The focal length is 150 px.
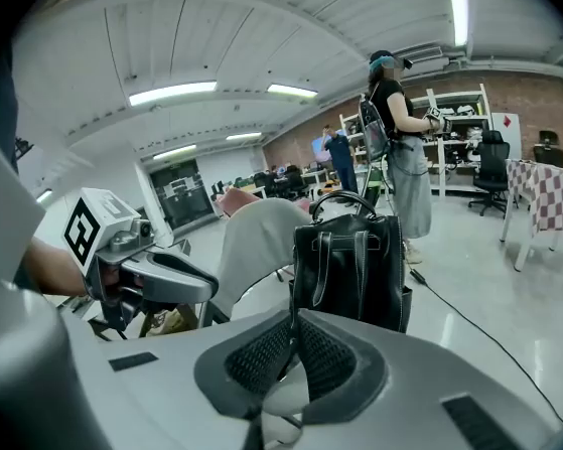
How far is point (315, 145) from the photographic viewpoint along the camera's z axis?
434.3 cm

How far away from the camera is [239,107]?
3318 millimetres

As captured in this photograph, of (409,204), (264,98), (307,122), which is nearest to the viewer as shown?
(409,204)

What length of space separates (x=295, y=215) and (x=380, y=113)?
872mm

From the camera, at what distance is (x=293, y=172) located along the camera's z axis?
4.927 metres

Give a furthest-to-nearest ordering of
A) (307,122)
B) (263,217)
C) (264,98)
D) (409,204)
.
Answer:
(307,122)
(264,98)
(409,204)
(263,217)

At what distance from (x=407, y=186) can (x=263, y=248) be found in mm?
935

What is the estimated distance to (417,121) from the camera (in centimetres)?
58.9

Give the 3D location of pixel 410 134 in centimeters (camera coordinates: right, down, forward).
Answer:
(74.1, -55.2, 65.1)

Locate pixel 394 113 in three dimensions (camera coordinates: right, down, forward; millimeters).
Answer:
(630, -662, 639)

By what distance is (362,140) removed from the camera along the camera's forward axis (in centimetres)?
307.3

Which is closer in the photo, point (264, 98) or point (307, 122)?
point (264, 98)

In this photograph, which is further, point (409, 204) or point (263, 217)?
point (409, 204)

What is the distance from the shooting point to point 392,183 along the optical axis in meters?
0.845

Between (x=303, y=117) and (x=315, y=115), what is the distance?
0.504 m

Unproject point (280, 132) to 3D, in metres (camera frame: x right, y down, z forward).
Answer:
(-0.081, -3.492, 5.317)

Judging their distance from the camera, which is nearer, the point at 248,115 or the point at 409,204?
the point at 409,204

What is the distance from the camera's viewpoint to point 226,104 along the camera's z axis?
3005 mm

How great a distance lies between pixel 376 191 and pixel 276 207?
0.714 metres

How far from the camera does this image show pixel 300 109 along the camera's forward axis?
13.775 ft

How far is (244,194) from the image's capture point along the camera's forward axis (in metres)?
1.078

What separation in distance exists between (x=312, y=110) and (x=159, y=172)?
18.341 feet

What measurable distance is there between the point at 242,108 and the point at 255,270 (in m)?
4.389
